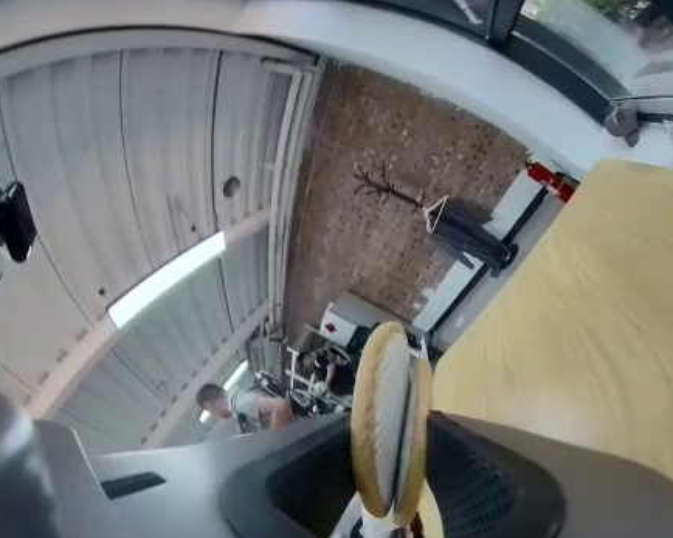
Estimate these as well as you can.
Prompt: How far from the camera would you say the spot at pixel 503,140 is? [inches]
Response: Looks like 68.0 inches.

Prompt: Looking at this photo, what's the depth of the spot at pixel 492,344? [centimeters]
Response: Looks like 35.1 centimeters.

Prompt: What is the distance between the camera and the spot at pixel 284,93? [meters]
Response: The spot at pixel 284,93 sits about 2.496 meters away.

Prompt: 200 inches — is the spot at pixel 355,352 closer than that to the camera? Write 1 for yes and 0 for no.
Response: 1

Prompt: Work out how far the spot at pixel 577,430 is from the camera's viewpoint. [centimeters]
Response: It's roughly 11.0 centimeters from the lens.

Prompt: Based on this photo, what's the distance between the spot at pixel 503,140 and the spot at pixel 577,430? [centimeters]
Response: I'd say 248.6 centimeters.

